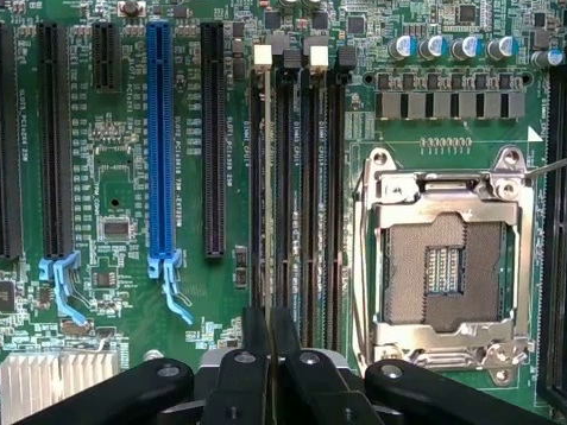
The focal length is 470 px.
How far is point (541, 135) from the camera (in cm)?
19.5
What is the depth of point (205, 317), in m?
0.194
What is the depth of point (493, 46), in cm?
18.8
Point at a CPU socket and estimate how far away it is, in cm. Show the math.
Location: (442, 235)
Edges: (442, 368), (444, 171)
Apparent size = sqrt((444 - 442)^2 + (368 - 171)^2) = 197 px
Actual size ≈ 8.4 cm
Distance = focal length * actual size / apparent size = 470 * 8.4 / 197 = 20.0 cm
